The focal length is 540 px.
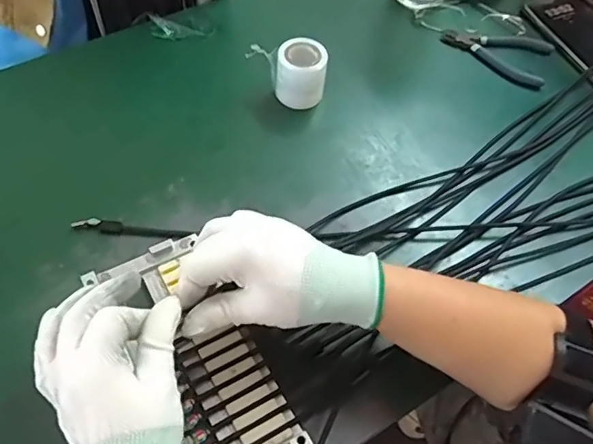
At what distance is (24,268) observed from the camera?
2.143 feet

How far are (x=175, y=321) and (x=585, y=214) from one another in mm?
401

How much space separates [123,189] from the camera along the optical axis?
2.275ft

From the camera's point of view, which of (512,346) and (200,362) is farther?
(200,362)

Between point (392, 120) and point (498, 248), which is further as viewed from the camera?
point (392, 120)

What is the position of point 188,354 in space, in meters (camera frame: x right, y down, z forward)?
(-0.082, 0.101, 0.410)

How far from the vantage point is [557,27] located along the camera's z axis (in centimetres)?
64.3

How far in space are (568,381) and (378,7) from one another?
0.49 meters

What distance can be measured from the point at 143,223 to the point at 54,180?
0.25m

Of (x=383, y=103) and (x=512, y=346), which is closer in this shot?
(x=512, y=346)

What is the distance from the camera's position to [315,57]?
54.8cm

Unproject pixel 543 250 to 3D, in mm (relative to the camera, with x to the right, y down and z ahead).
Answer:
(227, 26, 494)

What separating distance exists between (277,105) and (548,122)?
0.29 meters

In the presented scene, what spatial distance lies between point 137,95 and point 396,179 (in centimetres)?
34.3

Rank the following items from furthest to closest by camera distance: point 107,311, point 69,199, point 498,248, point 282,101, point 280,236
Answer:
point 69,199, point 282,101, point 498,248, point 280,236, point 107,311

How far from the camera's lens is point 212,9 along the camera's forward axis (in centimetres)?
62.0

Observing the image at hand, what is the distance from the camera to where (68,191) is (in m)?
0.67

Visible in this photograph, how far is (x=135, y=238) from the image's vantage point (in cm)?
47.5

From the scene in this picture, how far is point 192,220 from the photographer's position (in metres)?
0.48

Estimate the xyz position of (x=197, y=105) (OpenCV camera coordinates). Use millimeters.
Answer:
(-124, -146, 674)

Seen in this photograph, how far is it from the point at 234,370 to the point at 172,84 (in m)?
0.40

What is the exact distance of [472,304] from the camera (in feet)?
1.22

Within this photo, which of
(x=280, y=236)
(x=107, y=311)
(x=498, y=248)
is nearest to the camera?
(x=107, y=311)
